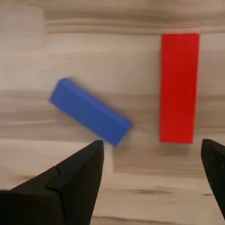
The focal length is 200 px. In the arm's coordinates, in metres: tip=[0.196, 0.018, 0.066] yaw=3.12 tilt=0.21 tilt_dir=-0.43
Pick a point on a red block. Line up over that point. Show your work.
Red block: pixel (178, 87)
Where the gripper would land: (163, 113)
Gap right in the picture ≈ 0.011 m
Gap up in the picture ≈ 0.022 m
Picture right, in the arm's axes = (cos(yaw), sin(yaw)) = (cos(3.12), sin(3.12)) = (-1.000, 0.022)
Picture up, in the arm's axes = (-sin(yaw), cos(yaw)) = (-0.022, -1.000)
Move = gap right × picture right + gap up × picture up = 0.011 × (-1.000, 0.022) + 0.022 × (-0.022, -1.000) = (-0.011, -0.022) m
New position = tip + move = (0.196, 0.018) + (-0.011, -0.022) = (0.185, -0.004) m
Distance to move = √((-0.011)² + (-0.022)²) = 0.025 m
Lined up to begin with (within 0.02 m)? 0.025 ≥ 0.02, so no
